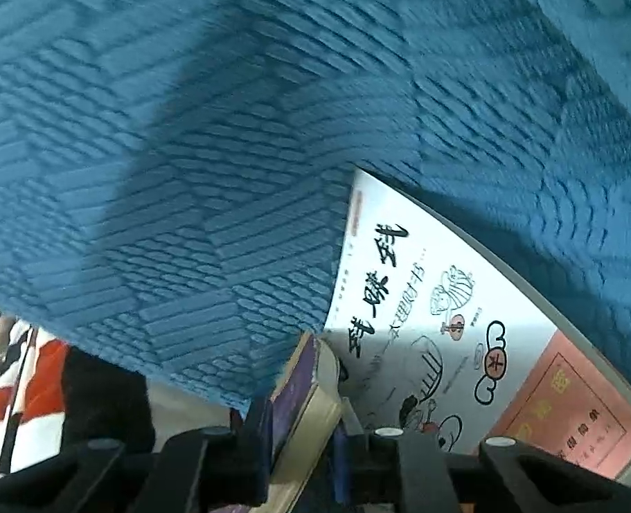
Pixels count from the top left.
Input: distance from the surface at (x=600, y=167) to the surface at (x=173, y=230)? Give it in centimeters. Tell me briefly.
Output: Straight line: 20.5 cm.
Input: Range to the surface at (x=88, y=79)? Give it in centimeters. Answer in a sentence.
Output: The camera is 18.8 cm from the surface at (x=88, y=79).
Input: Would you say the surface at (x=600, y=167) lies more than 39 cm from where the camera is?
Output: no
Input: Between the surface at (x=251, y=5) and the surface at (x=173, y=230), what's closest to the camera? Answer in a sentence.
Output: That's the surface at (x=251, y=5).
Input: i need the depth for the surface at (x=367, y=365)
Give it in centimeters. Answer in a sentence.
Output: That's 26.5 cm.
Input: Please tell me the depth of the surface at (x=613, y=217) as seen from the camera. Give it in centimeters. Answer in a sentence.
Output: The depth is 18.5 cm.
